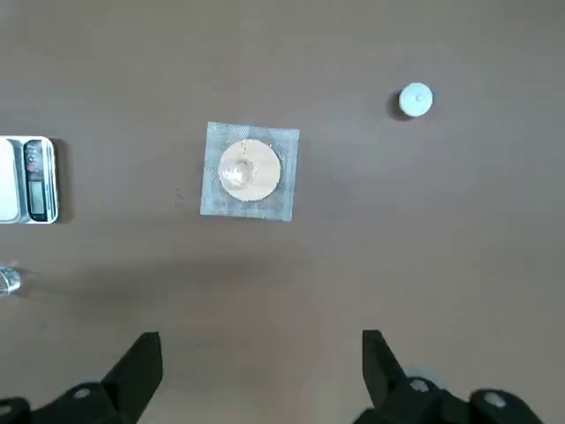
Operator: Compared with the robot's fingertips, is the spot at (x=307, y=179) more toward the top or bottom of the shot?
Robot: top
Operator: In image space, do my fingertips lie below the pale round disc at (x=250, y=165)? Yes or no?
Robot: yes
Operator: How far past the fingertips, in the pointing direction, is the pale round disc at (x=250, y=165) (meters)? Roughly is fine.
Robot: 0.31 m
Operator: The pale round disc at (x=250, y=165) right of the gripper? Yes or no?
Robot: no
